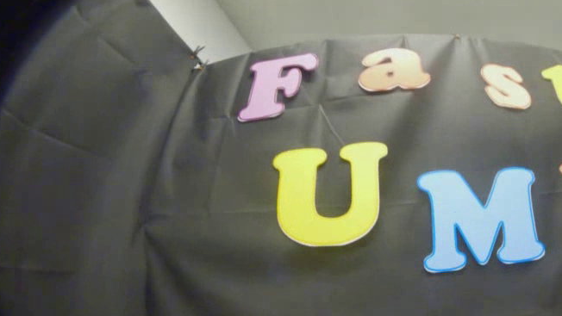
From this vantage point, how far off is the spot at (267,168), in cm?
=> roughly 93.1 cm
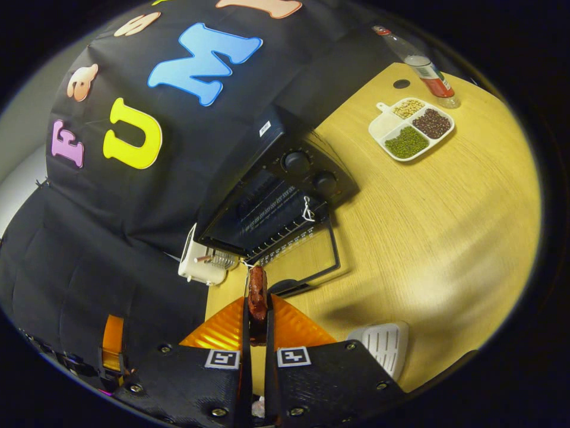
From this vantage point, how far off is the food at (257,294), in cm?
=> roughly 11.5 cm
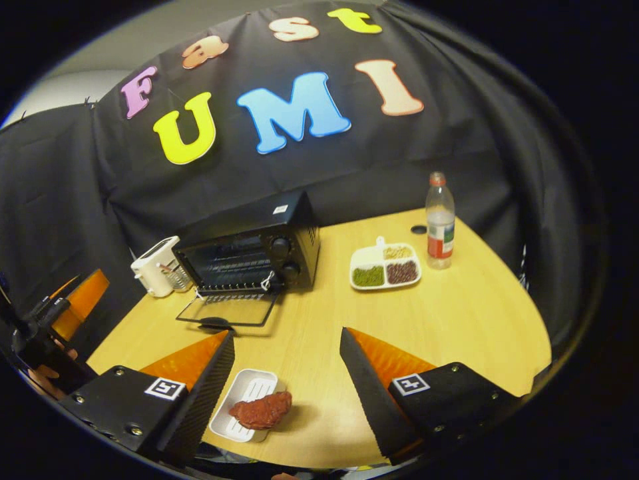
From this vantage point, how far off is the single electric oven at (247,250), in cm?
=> roughly 63.6 cm
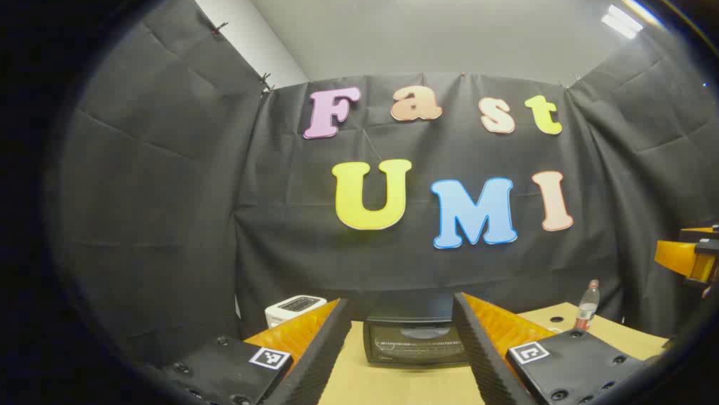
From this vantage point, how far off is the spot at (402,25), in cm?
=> roughly 160.3 cm
